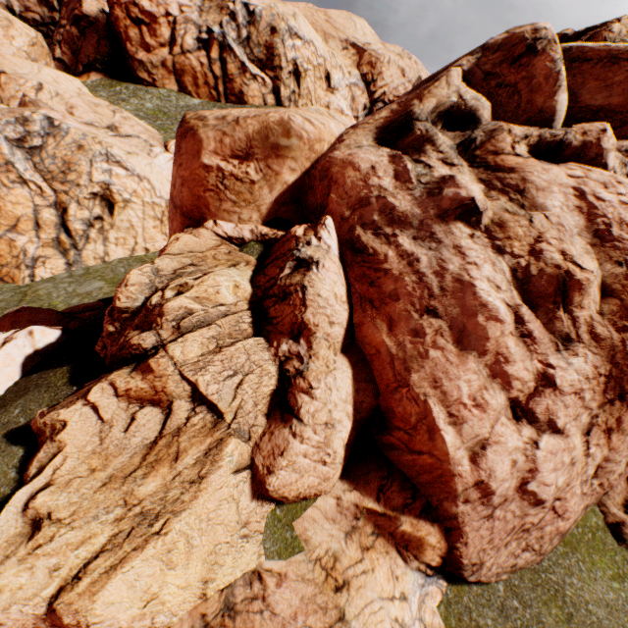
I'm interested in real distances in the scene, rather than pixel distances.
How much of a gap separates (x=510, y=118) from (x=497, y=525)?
30.5 ft

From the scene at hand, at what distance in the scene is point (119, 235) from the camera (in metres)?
19.3

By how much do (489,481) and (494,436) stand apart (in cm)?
70

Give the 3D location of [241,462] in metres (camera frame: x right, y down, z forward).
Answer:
(-1.25, 2.57, 5.43)

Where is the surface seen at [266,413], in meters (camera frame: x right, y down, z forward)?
(-0.90, 1.88, 5.92)

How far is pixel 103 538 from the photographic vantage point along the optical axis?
464 centimetres

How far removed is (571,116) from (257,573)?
1303cm

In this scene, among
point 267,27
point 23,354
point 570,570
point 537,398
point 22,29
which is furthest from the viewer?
point 267,27

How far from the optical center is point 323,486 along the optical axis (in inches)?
221

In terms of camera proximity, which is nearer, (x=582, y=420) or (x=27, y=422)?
(x=582, y=420)

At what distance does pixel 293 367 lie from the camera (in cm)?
611

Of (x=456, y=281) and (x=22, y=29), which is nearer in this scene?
(x=456, y=281)

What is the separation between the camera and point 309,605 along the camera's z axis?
15.3 ft

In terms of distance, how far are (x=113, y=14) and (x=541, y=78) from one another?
64.2m

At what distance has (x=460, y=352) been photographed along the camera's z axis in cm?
541

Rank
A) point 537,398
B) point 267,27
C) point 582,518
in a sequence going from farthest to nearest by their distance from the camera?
point 267,27 → point 582,518 → point 537,398

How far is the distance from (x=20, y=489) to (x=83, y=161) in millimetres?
18851

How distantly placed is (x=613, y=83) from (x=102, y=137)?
23.9m

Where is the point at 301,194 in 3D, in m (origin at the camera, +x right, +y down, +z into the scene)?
(-0.31, -2.97, 7.82)

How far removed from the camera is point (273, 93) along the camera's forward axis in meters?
51.6

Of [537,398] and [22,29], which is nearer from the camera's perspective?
[537,398]

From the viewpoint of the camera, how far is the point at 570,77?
28.6ft

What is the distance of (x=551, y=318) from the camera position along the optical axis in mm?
5465
